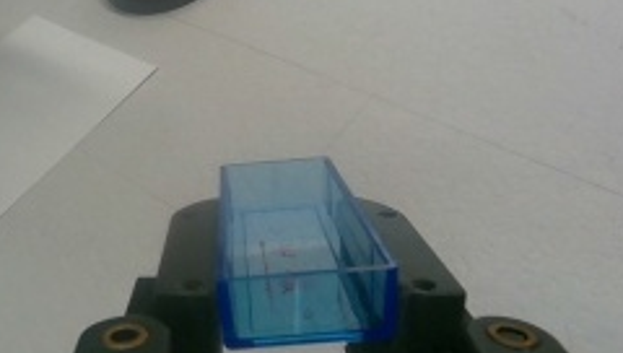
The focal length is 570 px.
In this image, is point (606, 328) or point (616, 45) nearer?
point (606, 328)

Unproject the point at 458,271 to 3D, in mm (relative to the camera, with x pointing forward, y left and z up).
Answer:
(197, -49, -32)

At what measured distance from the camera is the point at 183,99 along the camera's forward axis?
26.0 cm

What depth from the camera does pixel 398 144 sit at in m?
0.23

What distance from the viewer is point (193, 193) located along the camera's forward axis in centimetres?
22.6

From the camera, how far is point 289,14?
0.29m

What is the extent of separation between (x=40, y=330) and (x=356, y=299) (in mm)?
162

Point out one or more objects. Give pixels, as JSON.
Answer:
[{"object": "clear blue cap", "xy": [302, 255]}]

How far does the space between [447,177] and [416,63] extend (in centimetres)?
6.4

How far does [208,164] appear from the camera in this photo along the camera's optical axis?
9.26 inches

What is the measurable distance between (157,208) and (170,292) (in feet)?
0.51

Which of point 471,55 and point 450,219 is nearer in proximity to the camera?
point 450,219

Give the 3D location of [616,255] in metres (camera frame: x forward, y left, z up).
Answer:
(0.197, -0.098, -0.026)

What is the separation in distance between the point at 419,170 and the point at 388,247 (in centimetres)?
14.2

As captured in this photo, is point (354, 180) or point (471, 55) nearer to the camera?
point (354, 180)

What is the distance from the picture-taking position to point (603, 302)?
0.19m

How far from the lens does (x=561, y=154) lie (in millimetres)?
224

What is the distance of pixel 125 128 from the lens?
0.25m
